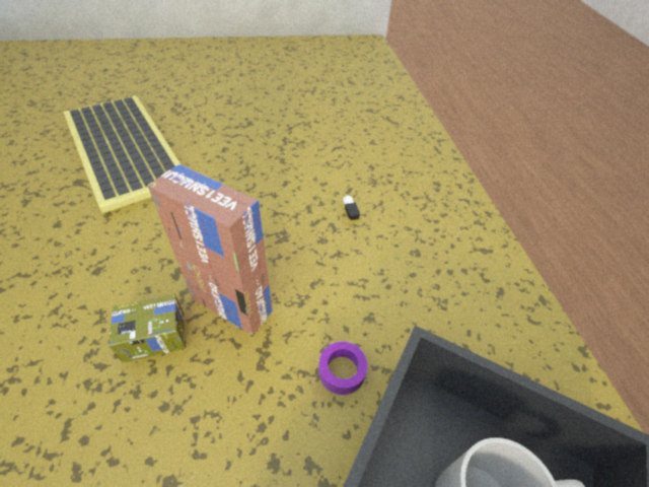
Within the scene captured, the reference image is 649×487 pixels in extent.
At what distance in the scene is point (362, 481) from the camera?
330 millimetres

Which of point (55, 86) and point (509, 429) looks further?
point (55, 86)

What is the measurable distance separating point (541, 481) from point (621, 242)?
5.768 feet

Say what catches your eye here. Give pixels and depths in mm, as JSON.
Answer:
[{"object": "plug", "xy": [351, 209], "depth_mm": 550}, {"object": "box", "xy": [216, 245], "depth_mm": 326}, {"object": "keyboard", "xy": [120, 150], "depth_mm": 617}]

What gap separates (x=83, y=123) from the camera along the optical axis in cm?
66.7

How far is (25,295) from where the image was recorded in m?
0.45

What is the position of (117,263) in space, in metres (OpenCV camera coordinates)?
(-0.265, 0.025, 0.484)

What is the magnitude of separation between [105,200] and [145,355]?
261mm

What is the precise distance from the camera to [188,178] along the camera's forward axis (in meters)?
0.33

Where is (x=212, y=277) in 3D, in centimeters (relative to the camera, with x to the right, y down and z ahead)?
(-11.1, 3.4, 37.7)

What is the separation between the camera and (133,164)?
598 millimetres

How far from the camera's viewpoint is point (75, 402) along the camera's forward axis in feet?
1.21

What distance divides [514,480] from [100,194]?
0.60m

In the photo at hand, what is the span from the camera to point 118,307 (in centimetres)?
39.6

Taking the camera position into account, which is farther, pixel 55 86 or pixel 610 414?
pixel 55 86

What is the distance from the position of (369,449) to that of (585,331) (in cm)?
137.7

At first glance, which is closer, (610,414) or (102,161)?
(610,414)

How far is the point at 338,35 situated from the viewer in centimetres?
103.5
